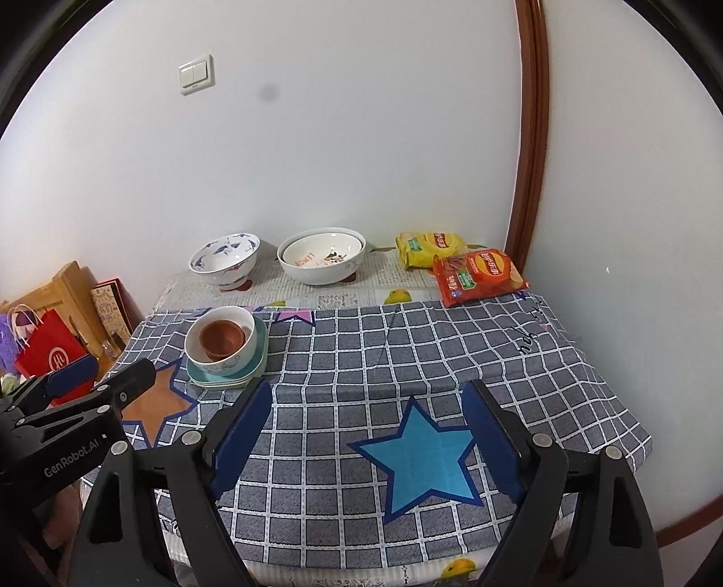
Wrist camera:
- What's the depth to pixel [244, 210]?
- 24.7 inches
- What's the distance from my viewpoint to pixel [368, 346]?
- 17.8 inches
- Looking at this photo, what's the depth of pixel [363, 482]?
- 11.1 inches
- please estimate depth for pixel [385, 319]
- 19.7 inches
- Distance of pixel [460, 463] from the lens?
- 11.4 inches
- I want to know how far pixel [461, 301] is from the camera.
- 20.1 inches
